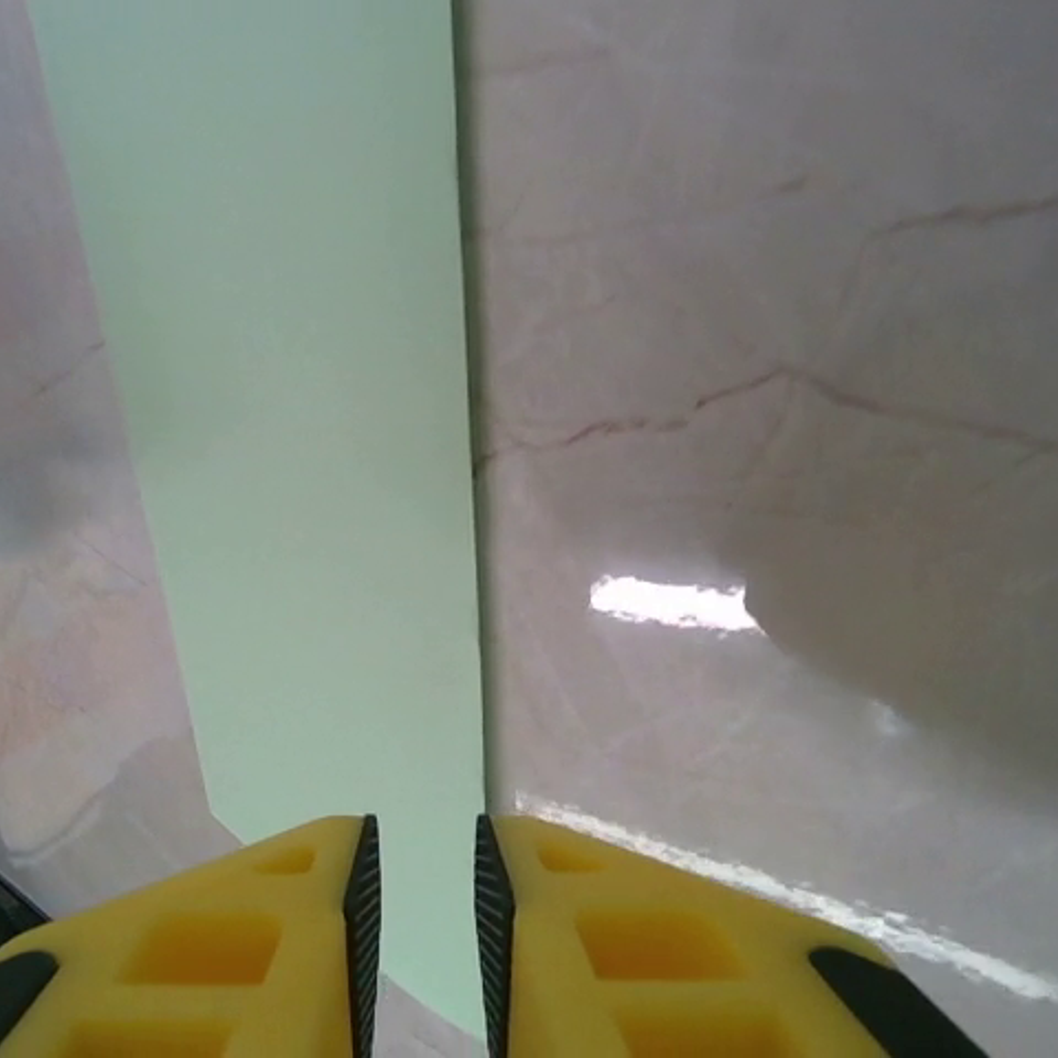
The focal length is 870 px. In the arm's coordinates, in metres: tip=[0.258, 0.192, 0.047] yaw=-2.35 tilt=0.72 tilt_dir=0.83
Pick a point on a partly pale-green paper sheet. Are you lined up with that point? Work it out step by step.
Partly pale-green paper sheet: at (258, 148)
Where the gripper would land if it went straight down: (611, 688)
Gap right in the picture ≈ -0.062 m
Gap up in the picture ≈ 0.065 m
Picture right, in the arm's axes = (cos(yaw), sin(yaw)) = (cos(-2.35), sin(-2.35)) = (-0.703, -0.711)
Picture up, in the arm's axes = (-sin(yaw), cos(yaw)) = (0.711, -0.703)
Move = gap right * picture right + gap up * picture up = -0.062 * (-0.703, -0.711) + 0.065 * (0.711, -0.703) = (0.090, -0.002) m
New position = tip + move = (0.258, 0.192) + (0.090, -0.002) = (0.348, 0.190) m
Length of the move = sqrt(0.090^2 + (-0.002)^2) = 0.090 m
Lined up (within 0.02 m)? 0.090 >= 0.02, so no
